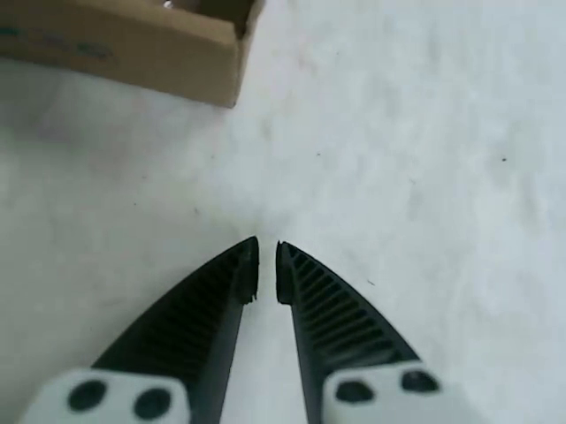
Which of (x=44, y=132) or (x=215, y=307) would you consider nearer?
(x=215, y=307)

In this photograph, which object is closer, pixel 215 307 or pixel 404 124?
pixel 215 307

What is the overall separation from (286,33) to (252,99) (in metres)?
0.033

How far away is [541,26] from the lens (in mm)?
185

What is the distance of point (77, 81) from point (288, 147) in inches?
3.34

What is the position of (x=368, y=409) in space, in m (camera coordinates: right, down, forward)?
(0.014, 0.036, 0.073)

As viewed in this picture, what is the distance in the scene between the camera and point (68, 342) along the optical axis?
0.145m

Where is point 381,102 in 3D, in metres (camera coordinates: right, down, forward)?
(0.039, -0.048, 0.173)

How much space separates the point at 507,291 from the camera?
0.571ft

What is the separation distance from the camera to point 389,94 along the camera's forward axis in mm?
174

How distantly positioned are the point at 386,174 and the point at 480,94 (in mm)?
59

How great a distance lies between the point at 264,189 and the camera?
16.2 centimetres

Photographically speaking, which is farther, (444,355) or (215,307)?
(444,355)

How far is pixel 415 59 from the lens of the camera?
17.8 cm

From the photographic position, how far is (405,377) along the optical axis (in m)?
0.081

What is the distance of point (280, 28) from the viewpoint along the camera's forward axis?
0.170 metres

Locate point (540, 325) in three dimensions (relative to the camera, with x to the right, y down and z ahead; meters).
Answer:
(0.110, 0.050, 0.175)

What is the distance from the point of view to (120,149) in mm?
155

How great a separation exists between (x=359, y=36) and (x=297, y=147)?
0.057 m

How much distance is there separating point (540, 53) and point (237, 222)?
0.532ft

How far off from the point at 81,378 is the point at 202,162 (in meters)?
0.097
